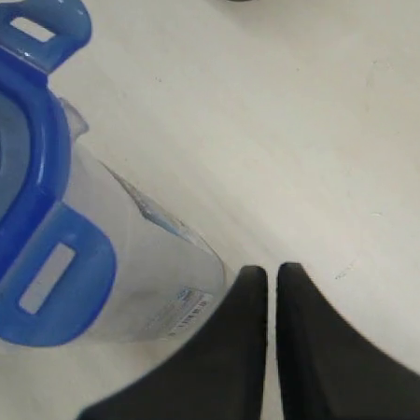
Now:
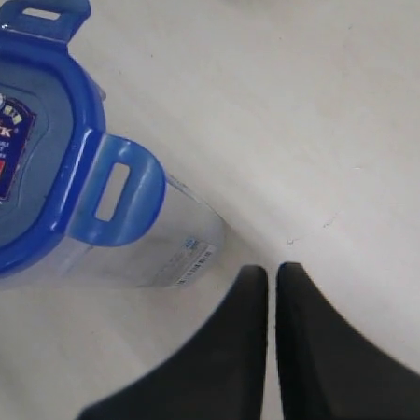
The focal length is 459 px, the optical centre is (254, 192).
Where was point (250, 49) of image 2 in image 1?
[264, 78]
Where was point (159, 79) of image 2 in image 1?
[165, 105]
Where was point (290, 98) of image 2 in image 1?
[305, 132]
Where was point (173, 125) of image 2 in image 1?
[176, 154]
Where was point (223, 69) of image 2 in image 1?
[234, 97]
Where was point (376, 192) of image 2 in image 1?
[397, 243]
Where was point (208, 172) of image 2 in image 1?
[211, 208]
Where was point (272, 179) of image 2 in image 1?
[280, 220]
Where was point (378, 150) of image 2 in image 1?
[401, 195]
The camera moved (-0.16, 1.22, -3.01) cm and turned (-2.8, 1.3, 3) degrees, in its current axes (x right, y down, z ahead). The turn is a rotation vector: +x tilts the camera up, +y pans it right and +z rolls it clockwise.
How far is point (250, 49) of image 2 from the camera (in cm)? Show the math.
Same point in image 1: (264, 78)
Lens distortion: small
Without the rotation = (264, 78) rotated by (2.8, -1.3, -3) degrees = (247, 54)
Disparity in y = 54 - 49 = 5 px, too small to triangulate
Depth ~ 35.0 cm
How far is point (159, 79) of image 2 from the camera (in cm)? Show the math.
Same point in image 1: (165, 105)
Lens distortion: small
Without the rotation = (165, 105) rotated by (2.8, -1.3, -3) degrees = (148, 86)
Disparity in x = 148 - 159 = -11 px
Pixels from centre = 148 - 254 = -106 px
Depth = (focal length * move right - pixels from centre * move ahead) / disparity = (459 * (-0.16) - (-106) * (-3.01)) / (-11) = (-73.44 - 319.06) / (-11) = -392.5 / (-11) = 35.7 cm
